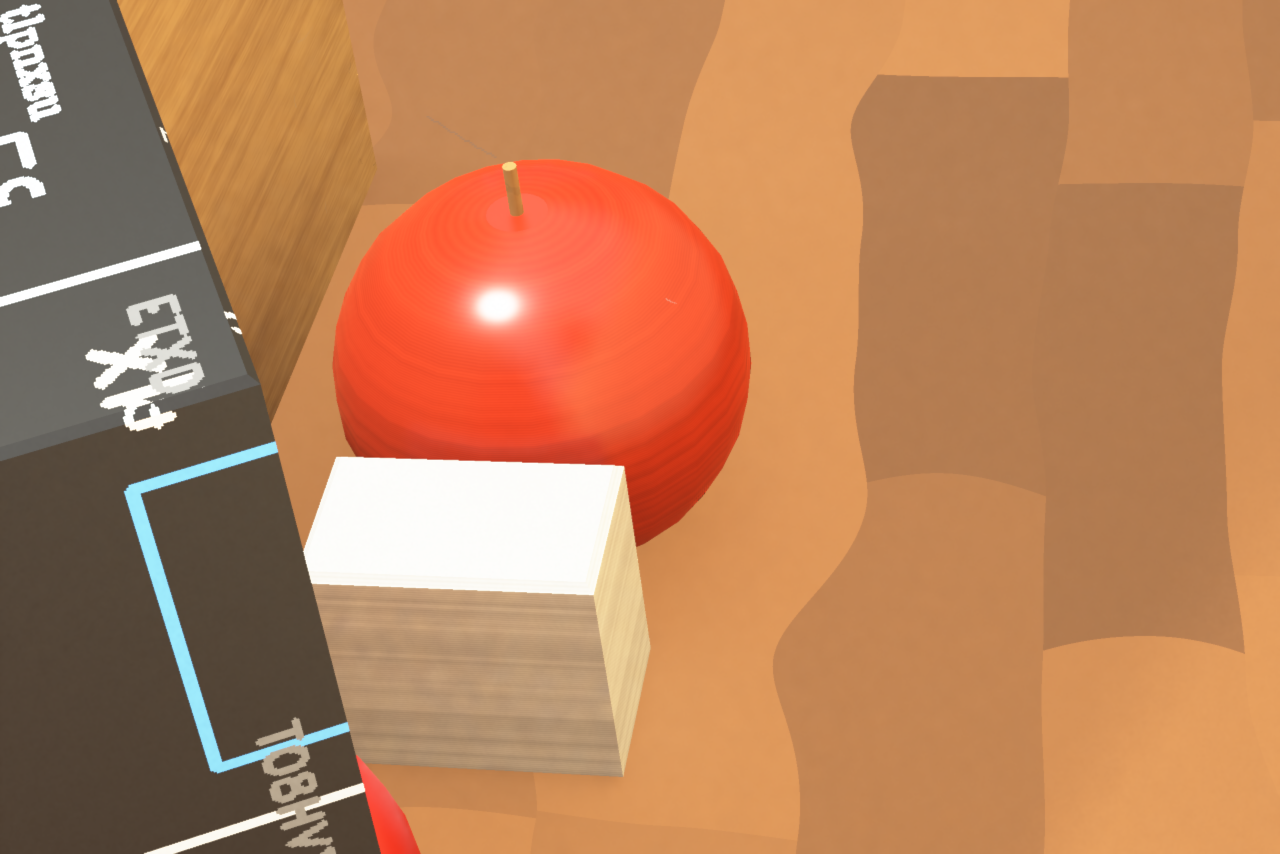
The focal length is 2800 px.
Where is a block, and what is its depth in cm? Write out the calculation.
Pixel: (482, 612)
Edge pixels: (472, 768), (481, 461)
Size in pixels = √((481 - 472)² + (768 - 461)²) = 307 px
Physical size ≈ 5.5 cm
Depth = focal length · physical size / size in pixels = 2800 · 5.5 / 307 = 50.2 cm
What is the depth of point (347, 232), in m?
0.616
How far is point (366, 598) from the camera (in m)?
0.469
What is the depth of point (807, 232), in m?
0.601
